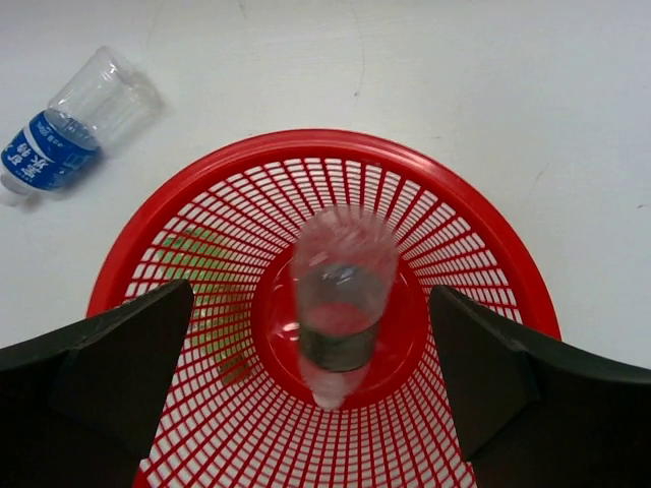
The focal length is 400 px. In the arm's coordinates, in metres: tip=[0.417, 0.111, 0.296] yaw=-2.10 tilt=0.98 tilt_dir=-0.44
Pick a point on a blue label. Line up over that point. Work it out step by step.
Blue label: pixel (42, 158)
Where the gripper would land: (343, 290)
Gap right in the image ≈ -0.321 m
Gap up in the image ≈ 0.133 m
Image right, in the arm's axes = (cos(yaw), sin(yaw)) = (cos(-2.10), sin(-2.10)) = (-0.505, -0.863)
Image up, in the arm's axes = (-sin(yaw), cos(yaw)) = (0.863, -0.505)
Move = gap right × image right + gap up × image up = -0.321 × (-0.505, -0.863) + 0.133 × (0.863, -0.505) = (0.277, 0.210) m
Goal = tip + move = (0.417, 0.111) + (0.277, 0.210) = (0.694, 0.321) m
Length of the move = √(0.277² + 0.210²) = 0.348 m
Already lined up (within 0.02 m)? 0.348 ≥ 0.02, so no
